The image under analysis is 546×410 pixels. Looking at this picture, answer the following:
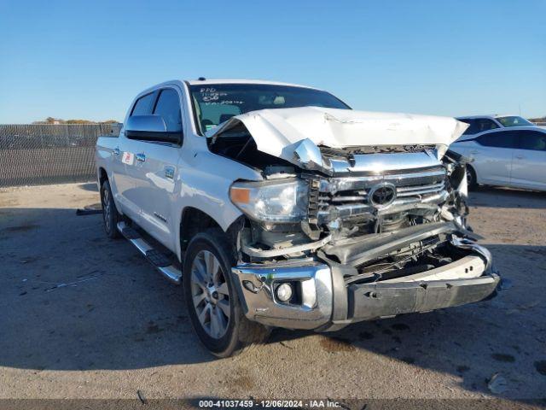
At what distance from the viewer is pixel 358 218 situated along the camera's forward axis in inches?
113

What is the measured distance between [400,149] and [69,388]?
271 centimetres

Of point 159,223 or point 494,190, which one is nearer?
point 159,223

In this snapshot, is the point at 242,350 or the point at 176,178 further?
the point at 176,178

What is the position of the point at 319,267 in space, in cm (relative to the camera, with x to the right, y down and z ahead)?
(26, 35, 255)

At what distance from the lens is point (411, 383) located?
9.25ft

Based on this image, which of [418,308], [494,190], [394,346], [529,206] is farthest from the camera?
[494,190]

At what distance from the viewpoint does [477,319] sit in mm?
3682

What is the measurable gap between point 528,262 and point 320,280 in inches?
143

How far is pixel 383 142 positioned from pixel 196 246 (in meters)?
1.48

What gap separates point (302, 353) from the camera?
323cm

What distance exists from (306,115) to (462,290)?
58.5 inches

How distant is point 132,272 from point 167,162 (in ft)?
5.87

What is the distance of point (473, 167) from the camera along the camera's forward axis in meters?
10.5

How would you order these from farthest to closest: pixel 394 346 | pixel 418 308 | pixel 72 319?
pixel 72 319 > pixel 394 346 > pixel 418 308

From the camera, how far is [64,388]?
289 cm

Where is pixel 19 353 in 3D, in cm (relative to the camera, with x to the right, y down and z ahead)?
(-187, 109, 335)

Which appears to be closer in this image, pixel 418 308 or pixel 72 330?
pixel 418 308

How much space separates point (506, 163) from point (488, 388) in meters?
8.32

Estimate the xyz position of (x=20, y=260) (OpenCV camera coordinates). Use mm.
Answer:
(-3158, 700, 5684)

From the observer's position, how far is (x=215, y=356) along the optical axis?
10.4 ft

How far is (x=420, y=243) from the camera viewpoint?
3.14 meters

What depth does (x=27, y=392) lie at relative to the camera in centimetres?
286
